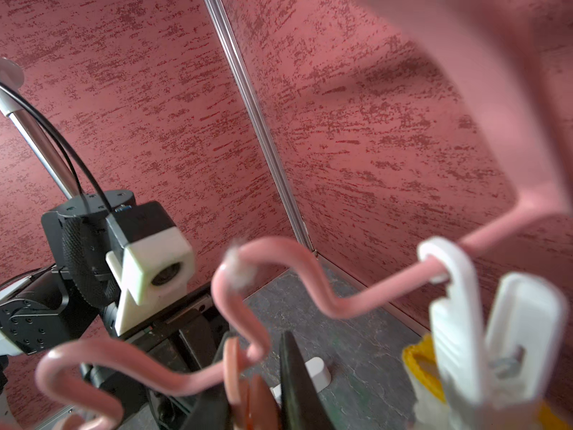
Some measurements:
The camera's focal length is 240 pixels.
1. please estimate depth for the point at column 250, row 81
Along the camera's viewing axis, the point at column 250, row 81 is 26.9 inches out.
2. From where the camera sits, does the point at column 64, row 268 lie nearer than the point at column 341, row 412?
yes
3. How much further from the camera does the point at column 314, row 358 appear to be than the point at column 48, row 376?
The offset in depth of the point at column 314, row 358 relative to the point at column 48, row 376 is 17.4 inches.
